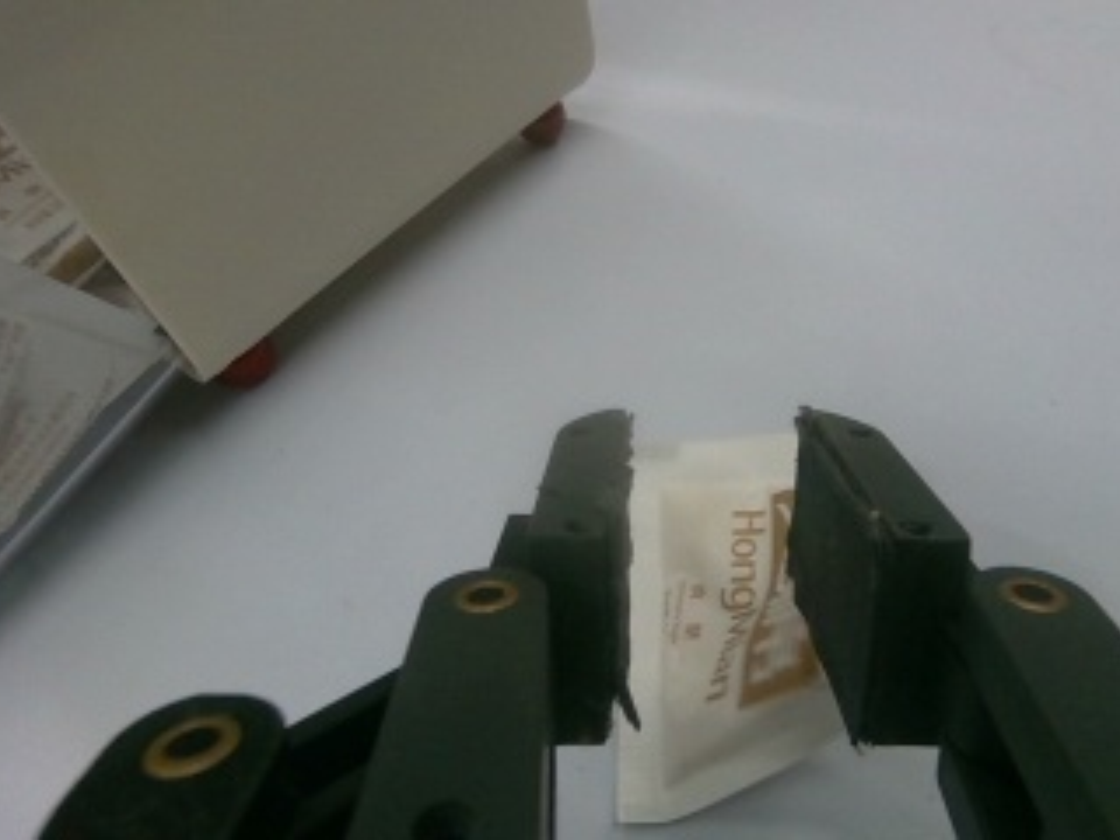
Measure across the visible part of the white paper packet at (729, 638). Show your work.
True span ≈ 6.8 cm
Endpoints: (729, 442), (729, 792)
Apparent span = 792 − 442 = 350 px
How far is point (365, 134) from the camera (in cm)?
18.2
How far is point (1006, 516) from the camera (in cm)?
14.8
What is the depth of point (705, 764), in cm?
12.1
